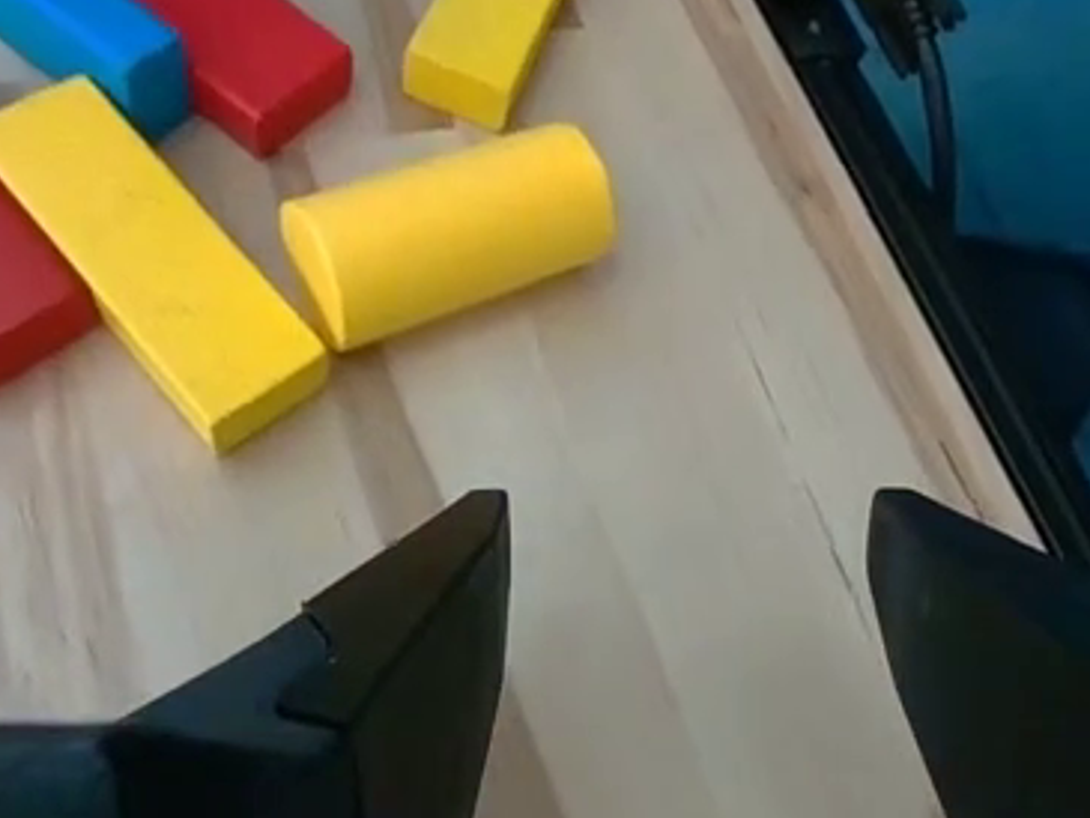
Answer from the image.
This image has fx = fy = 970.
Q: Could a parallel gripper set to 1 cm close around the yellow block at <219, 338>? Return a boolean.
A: false
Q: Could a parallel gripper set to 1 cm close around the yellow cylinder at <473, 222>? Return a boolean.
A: false
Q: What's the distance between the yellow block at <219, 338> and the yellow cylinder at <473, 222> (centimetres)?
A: ~5.0 cm
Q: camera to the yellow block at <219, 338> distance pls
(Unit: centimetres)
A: ~17.1 cm
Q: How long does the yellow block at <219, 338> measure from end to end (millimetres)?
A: ~77 mm
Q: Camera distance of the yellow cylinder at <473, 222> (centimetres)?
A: ~18.2 cm
